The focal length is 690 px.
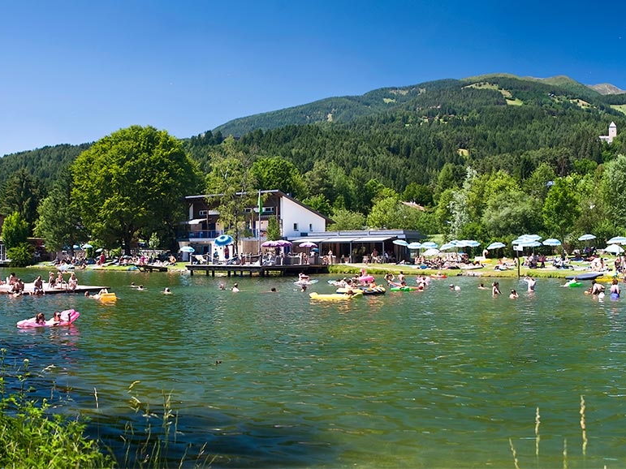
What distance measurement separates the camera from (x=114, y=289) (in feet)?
141

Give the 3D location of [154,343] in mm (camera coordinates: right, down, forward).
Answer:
(-4521, 3123, 19955)

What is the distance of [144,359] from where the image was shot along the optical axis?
17147mm

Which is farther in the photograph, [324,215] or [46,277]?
[324,215]

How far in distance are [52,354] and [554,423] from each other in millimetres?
12571

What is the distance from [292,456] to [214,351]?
9.23 metres

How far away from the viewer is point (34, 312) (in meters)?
28.4

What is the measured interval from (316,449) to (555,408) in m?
4.58

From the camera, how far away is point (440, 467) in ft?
29.2

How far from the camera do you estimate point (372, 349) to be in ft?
60.5

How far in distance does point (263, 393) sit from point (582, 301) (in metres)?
22.7

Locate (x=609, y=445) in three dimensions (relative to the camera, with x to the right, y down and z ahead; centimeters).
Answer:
(420, 300, 971)

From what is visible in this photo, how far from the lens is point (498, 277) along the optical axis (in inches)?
1988

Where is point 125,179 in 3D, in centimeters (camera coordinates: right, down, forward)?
(-2078, -608, 7752)

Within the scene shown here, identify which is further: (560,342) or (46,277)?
(46,277)

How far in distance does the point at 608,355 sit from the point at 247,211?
61062mm

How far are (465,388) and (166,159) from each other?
7004 centimetres

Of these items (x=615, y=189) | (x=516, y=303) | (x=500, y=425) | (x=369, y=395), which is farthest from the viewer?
(x=615, y=189)

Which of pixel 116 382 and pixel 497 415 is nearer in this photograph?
pixel 497 415

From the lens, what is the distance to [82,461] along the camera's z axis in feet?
24.7

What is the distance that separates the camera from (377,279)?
51327mm

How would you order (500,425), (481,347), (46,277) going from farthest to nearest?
(46,277) → (481,347) → (500,425)

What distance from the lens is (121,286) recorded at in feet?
151
